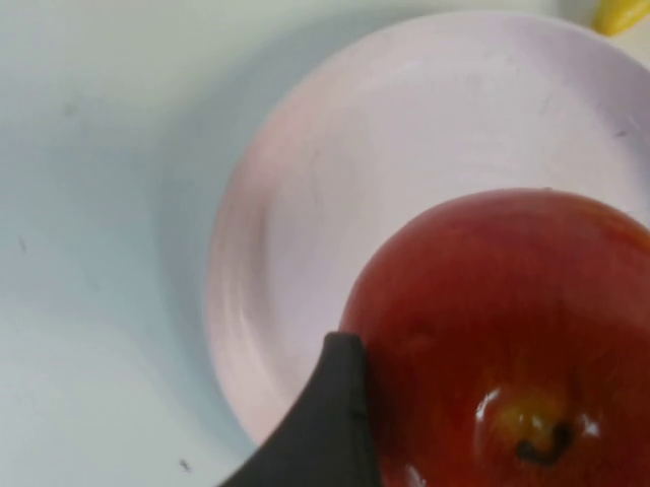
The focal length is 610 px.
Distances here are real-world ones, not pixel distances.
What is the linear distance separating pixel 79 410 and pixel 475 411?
0.614 feet

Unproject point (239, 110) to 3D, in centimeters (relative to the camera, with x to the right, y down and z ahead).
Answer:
(-2.9, -5.3, 22.1)

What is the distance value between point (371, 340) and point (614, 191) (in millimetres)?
161

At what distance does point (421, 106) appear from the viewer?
218 mm

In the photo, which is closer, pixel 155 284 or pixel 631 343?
pixel 631 343

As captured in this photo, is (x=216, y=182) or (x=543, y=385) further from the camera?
(x=216, y=182)

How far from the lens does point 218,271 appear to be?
0.705 feet

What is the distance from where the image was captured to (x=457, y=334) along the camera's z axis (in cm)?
9.5

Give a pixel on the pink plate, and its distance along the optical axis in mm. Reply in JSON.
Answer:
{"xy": [335, 152], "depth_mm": 220}

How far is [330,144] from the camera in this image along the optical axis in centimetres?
21.9

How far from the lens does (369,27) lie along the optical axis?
0.715 ft

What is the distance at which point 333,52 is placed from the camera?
0.718 ft

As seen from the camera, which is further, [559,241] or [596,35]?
[596,35]

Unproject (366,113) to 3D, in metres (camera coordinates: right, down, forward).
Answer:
(0.016, -0.051, 0.217)

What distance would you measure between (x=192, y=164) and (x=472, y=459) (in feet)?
0.53

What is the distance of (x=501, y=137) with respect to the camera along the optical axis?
0.22 metres

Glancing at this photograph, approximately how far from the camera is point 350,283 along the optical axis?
22.8cm
